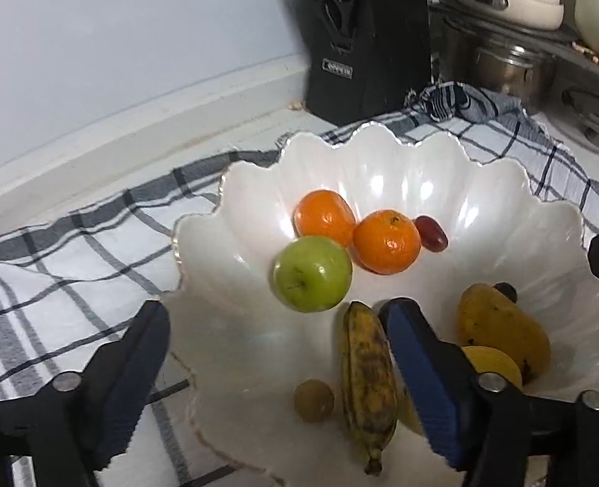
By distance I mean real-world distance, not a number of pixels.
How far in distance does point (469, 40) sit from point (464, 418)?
52.5 centimetres

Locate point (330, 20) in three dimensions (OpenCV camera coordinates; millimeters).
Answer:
(36, -232, 352)

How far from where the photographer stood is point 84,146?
32.2cm

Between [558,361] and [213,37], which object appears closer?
[558,361]

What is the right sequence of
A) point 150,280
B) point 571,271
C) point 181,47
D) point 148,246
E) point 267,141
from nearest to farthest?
point 571,271 < point 150,280 < point 148,246 < point 181,47 < point 267,141

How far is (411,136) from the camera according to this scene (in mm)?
416

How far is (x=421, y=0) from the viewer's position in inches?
14.02

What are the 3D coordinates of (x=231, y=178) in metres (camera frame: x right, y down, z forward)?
(-0.046, -0.044, 0.254)

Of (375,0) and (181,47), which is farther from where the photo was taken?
(181,47)

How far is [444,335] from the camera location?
9.31 inches

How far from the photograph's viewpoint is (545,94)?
463 millimetres

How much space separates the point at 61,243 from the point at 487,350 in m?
0.33

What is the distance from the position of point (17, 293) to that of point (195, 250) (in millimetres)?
179

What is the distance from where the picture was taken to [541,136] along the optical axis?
0.40 m

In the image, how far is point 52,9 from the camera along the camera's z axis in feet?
0.76

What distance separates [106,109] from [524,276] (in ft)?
1.31

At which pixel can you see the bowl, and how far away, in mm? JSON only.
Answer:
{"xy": [502, 183], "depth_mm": 274}

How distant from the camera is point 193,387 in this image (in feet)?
0.53
